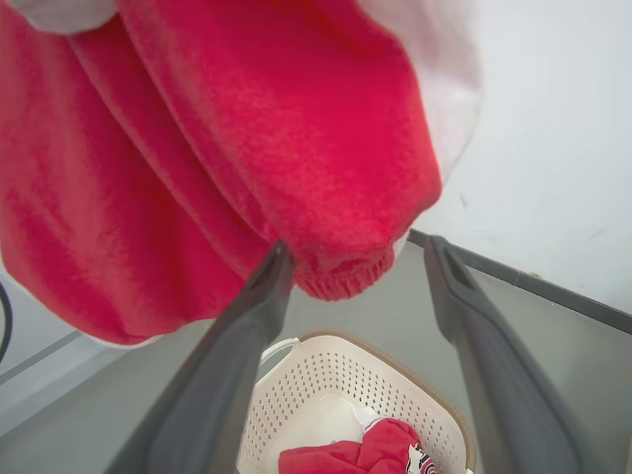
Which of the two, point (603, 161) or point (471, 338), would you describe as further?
point (603, 161)

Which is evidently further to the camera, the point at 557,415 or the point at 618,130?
the point at 618,130

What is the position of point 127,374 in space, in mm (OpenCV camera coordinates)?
(-318, 232, 557)

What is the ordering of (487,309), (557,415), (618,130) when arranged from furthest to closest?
(618,130) → (487,309) → (557,415)

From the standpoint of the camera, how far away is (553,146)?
0.482 meters

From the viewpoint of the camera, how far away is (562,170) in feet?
1.595

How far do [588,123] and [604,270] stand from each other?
24.2 centimetres

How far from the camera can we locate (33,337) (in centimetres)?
52.8

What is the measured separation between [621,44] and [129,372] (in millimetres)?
859

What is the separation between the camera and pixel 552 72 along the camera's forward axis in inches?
17.45

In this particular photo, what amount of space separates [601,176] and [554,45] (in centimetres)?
19.9

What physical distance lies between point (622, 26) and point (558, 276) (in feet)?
1.246

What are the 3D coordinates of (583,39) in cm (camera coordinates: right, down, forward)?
(34.8, -25.8, 40.4)

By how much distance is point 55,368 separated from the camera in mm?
547

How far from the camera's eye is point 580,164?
0.466 metres

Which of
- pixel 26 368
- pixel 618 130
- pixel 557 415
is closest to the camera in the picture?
pixel 557 415

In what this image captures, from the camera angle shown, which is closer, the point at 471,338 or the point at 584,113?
the point at 471,338

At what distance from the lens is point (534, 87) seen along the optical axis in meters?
0.464

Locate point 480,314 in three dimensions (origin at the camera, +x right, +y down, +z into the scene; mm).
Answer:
(40, 19, 75)

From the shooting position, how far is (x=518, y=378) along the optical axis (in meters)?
0.060

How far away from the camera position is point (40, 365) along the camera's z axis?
1.759 feet

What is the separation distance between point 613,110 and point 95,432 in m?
0.861

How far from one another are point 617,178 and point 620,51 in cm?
17.0
